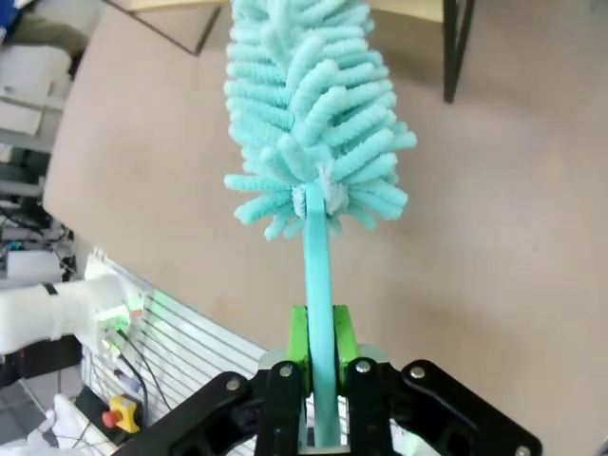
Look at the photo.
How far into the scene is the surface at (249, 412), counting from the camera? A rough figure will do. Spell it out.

nine centimetres

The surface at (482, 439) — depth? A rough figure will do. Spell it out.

seven centimetres

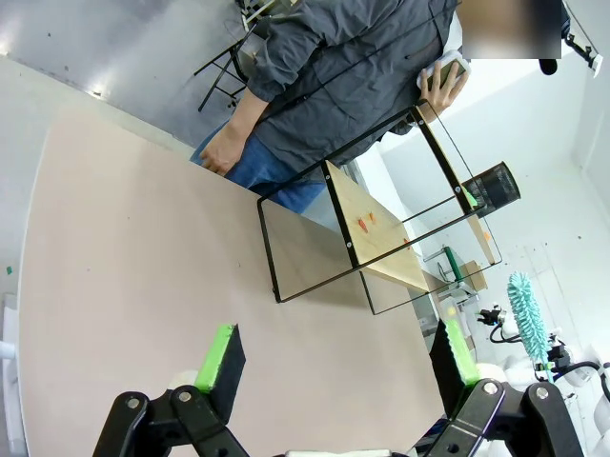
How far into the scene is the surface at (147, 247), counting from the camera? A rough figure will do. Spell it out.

forty centimetres

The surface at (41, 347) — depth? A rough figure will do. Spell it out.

twenty-three centimetres

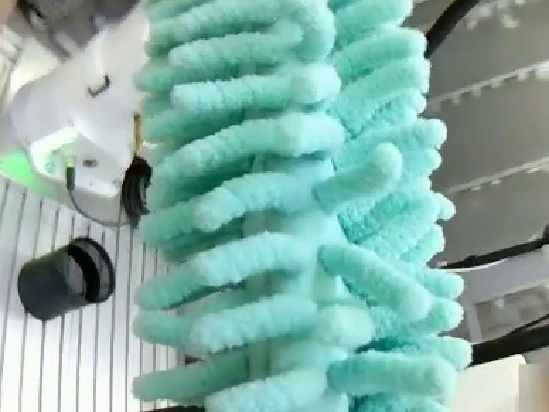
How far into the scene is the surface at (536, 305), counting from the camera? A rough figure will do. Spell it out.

two hundred twenty-six centimetres

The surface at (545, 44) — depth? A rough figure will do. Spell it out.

two hundred sixty centimetres

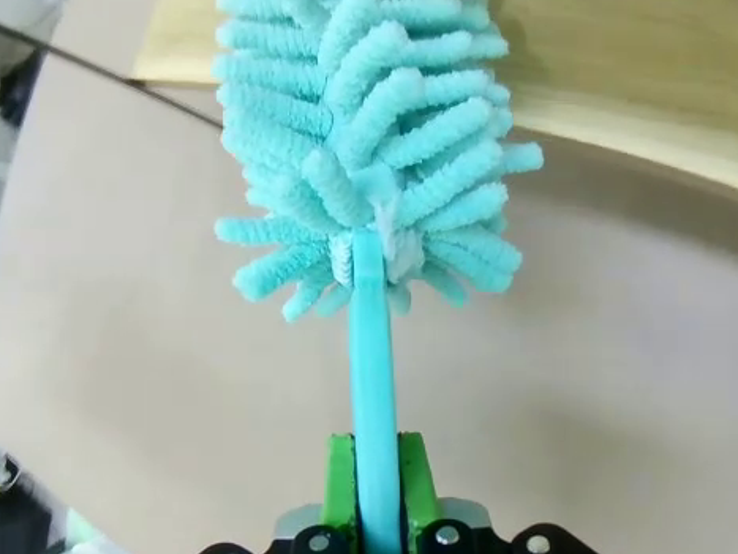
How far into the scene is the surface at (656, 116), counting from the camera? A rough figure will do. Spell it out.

sixteen centimetres

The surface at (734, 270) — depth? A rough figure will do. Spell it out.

twenty-eight centimetres

